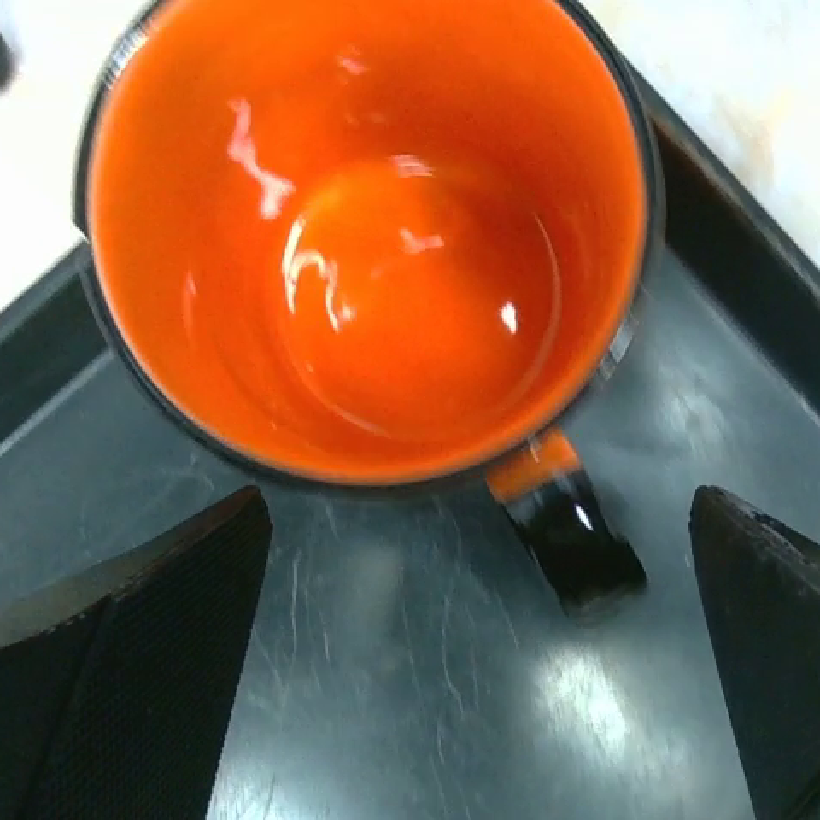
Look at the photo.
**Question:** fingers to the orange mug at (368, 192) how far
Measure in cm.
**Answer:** Around 7.4 centimeters

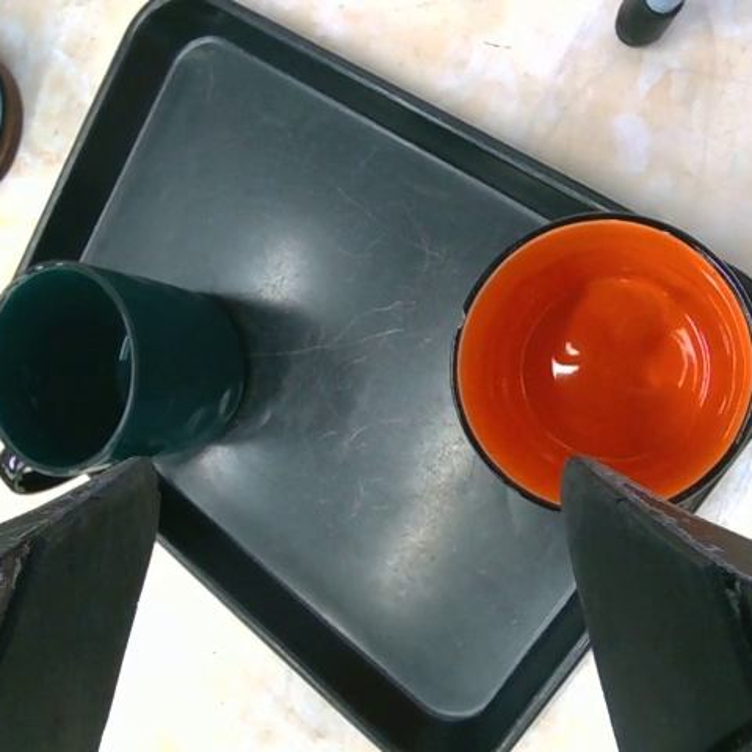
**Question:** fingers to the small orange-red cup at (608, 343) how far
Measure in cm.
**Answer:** Around 15.8 centimeters

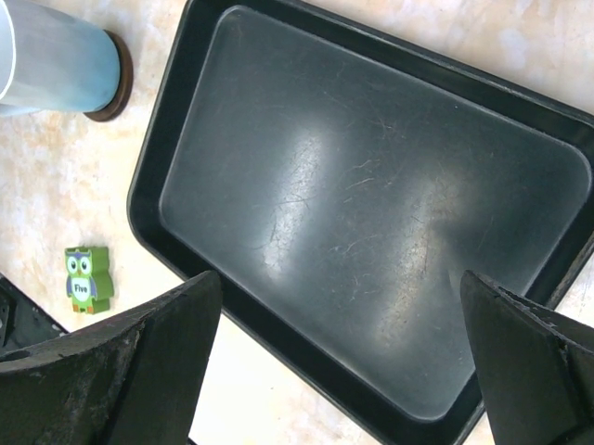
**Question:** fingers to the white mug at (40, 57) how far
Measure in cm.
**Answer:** Around 33.9 centimeters

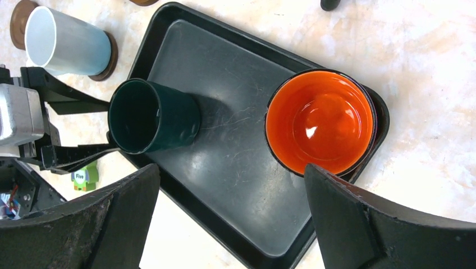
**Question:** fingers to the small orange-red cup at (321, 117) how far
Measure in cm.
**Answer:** Around 15.7 centimeters

